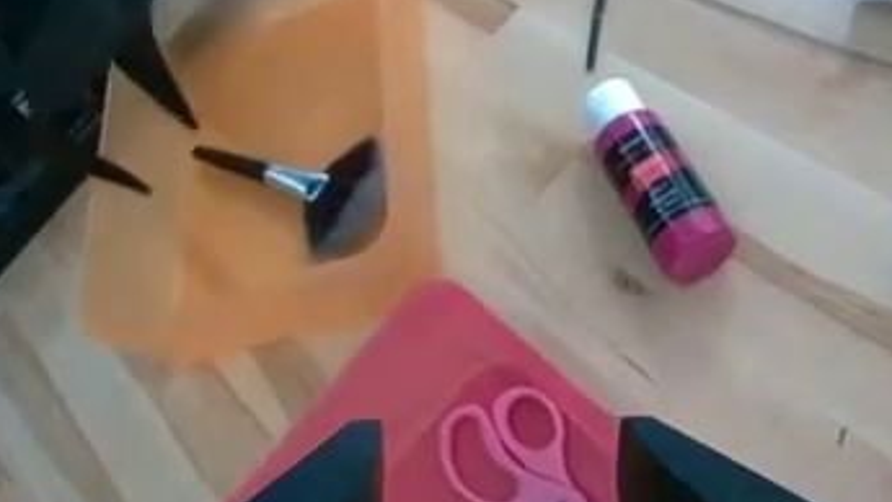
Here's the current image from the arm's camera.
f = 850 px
Q1. How much further along its pointing direction must the tool tip go to reach the level of the brush seen at (x=306, y=187)? Answer in a sentence.
A1. Along the gripper's pointing direction, the brush seen at (x=306, y=187) lies ahead of the fingertips by 384 mm.

Q2. lateral offset of the brush seen at (x=306, y=187) from the gripper fingers? Answer in a sentence.
A2. With respect to the gripper tips, the lateral displacement of the brush seen at (x=306, y=187) is 87 mm to the left.

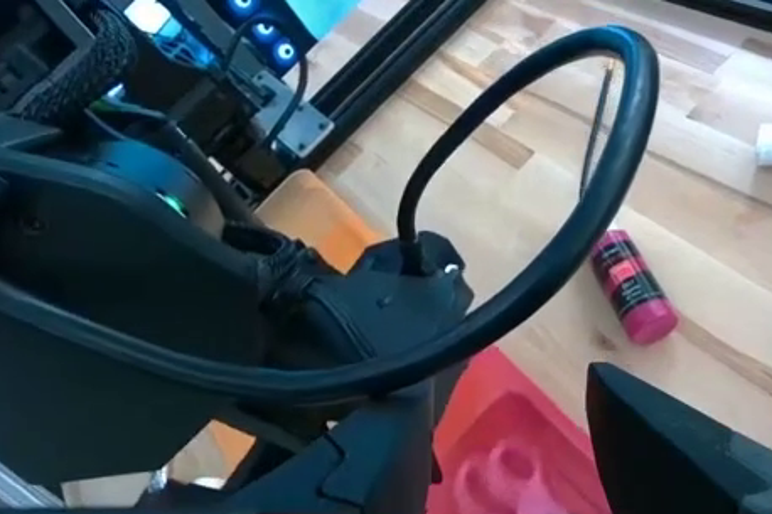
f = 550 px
Q3. How much further along its pointing direction must the tool tip go to reach the level of the pink bottle seen at (x=632, y=290)? Answer in a sentence.
A3. Along the gripper's pointing direction, the pink bottle seen at (x=632, y=290) lies ahead of the fingertips by 233 mm.

Q4. lateral offset of the pink bottle seen at (x=632, y=290) from the gripper fingers? Answer in a sentence.
A4. With respect to the gripper tips, the lateral displacement of the pink bottle seen at (x=632, y=290) is 92 mm to the right.

